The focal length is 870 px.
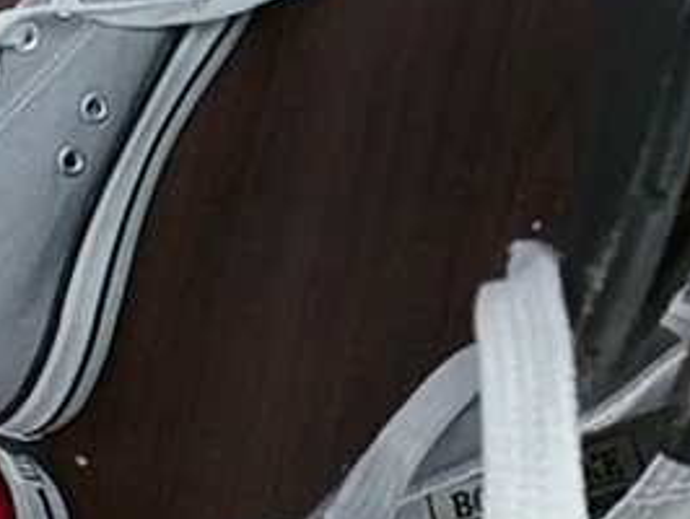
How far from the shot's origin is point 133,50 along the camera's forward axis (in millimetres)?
258

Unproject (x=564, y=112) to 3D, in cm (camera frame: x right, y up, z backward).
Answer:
(6.1, 4.1, -23.7)

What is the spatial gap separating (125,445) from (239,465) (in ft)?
0.138

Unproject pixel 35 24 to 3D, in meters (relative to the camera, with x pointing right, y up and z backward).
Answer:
(-0.096, 0.067, -0.249)

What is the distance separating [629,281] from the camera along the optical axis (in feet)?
0.299

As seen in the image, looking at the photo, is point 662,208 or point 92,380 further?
point 92,380

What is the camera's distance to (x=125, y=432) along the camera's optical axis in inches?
10.47

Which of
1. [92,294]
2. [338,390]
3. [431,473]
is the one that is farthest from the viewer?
[92,294]

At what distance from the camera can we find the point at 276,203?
0.879 feet

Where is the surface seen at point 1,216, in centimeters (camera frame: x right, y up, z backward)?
(-9.9, 1.0, -23.8)

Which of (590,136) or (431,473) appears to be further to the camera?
(431,473)

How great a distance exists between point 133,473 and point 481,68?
16.2 cm

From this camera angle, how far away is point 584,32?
24.2 cm

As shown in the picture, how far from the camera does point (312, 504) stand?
0.233 metres

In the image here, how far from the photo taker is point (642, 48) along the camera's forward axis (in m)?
0.081

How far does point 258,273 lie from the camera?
263 millimetres

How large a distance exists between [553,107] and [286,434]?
0.119 metres

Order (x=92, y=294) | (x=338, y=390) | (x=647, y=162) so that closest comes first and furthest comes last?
(x=647, y=162)
(x=338, y=390)
(x=92, y=294)

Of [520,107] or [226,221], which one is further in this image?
[226,221]

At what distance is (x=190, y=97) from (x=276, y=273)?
2.81 inches

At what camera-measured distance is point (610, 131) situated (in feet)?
0.278

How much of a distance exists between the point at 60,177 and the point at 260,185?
6.3cm

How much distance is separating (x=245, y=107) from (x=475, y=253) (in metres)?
0.097
